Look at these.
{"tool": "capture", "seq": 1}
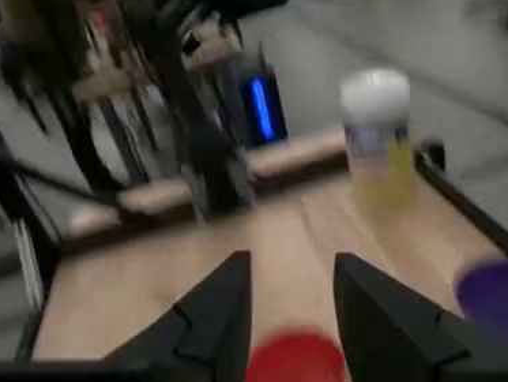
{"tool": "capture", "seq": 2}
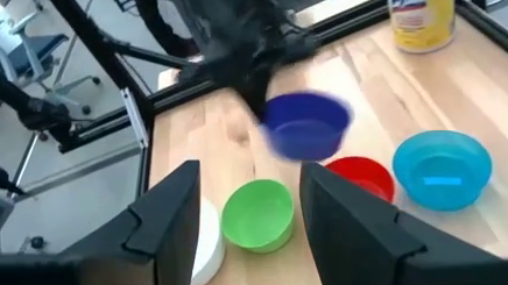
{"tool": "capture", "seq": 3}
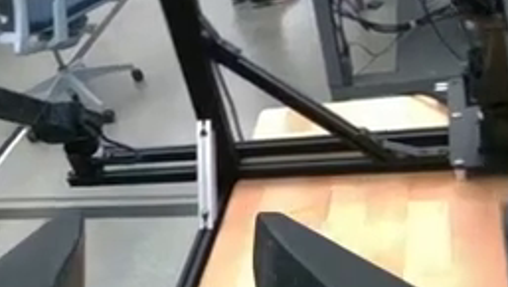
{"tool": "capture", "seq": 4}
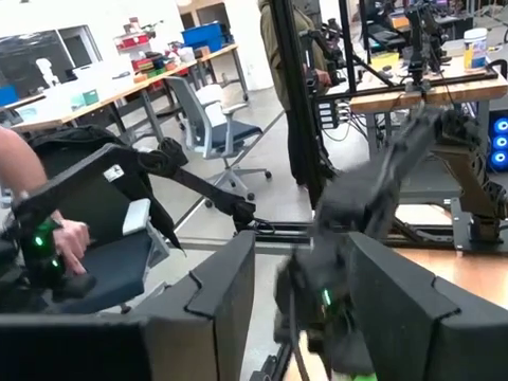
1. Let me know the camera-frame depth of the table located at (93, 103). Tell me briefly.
About 3300 mm from the camera.
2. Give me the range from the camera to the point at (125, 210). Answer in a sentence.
That's 1681 mm.
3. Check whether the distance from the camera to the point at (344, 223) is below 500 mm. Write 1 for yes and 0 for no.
1
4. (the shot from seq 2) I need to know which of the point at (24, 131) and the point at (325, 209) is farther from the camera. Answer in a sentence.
I think the point at (24, 131).
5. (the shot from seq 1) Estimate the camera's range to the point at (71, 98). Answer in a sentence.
I'd say 2020 mm.
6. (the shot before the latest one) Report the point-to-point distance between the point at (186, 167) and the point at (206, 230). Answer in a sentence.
I'd say 150 mm.
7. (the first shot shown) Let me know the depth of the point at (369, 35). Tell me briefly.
4270 mm, roughly.
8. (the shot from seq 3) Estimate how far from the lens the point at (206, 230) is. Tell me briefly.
Roughly 869 mm.
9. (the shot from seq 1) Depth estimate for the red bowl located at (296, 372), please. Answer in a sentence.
It's roughly 534 mm from the lens.
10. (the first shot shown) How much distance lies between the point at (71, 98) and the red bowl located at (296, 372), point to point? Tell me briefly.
approx 1845 mm
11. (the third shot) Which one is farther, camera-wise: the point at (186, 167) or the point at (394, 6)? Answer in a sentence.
The farther one is the point at (394, 6).
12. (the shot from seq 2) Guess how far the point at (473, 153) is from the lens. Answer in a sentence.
That's 548 mm.
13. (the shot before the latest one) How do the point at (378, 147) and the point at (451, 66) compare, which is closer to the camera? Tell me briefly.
The point at (378, 147), by the look of it.
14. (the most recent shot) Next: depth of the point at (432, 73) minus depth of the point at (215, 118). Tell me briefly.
Around -1087 mm, I think.
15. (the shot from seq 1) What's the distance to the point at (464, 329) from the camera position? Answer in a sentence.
The point at (464, 329) sits about 65 mm away.
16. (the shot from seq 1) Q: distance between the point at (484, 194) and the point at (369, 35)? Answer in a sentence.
That's roughly 2683 mm.
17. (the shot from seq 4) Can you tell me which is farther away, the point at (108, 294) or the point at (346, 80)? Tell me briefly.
the point at (346, 80)
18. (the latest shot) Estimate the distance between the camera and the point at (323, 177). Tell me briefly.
Roughly 793 mm.
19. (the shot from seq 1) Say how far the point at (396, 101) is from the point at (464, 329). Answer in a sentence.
The distance is about 628 mm.
